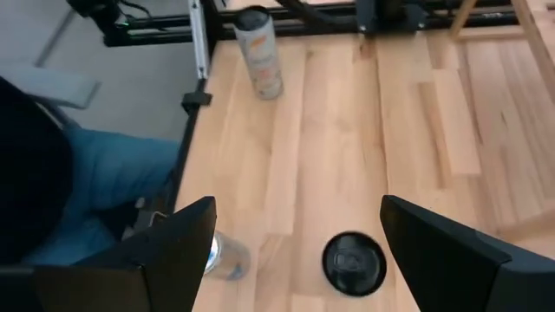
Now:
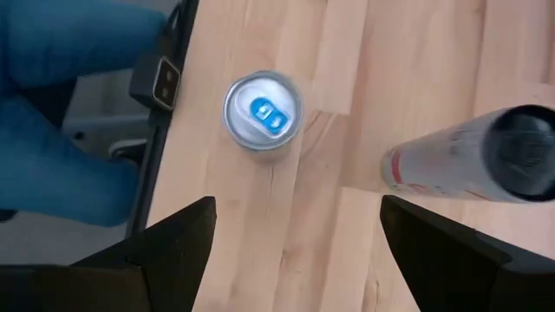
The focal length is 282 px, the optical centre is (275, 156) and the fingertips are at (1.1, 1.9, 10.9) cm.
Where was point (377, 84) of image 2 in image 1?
[312, 208]
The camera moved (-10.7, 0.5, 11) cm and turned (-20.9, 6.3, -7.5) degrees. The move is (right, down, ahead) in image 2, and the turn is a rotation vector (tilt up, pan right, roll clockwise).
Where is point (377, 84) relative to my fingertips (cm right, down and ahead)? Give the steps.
Match in image 1: (312, 208)
Lens distortion: small
Without the rotation = (312, 208) rotated by (20.9, -6.3, 7.5) degrees = (280, 106)
Parallax in x = 280 - 377 = -97 px
Pixels from centre = 280 - 275 = 5 px
Depth = (focal length * move right - pixels from centre * move ahead) / parallax = (282 * (-10.7) - 5 * 11) / (-97) = (-3017.4 - 55) / (-97) = -3072.4 / (-97) = 31.7 cm
Right of the camera = (x - centre x) * depth / focal length = (377 - 275) * 31.7 / 282 = 11.5 cm
Down from the camera = (y - centre y) * depth / focal length = (84 - 156) * 31.7 / 282 = -8.1 cm
Offset = (right, down, depth) - fingertips = (11.5, -8.1, 31.7) - (1.1, 1.9, 10.9) = (10.4, -10.0, 20.8) cm
Between the fingers? no
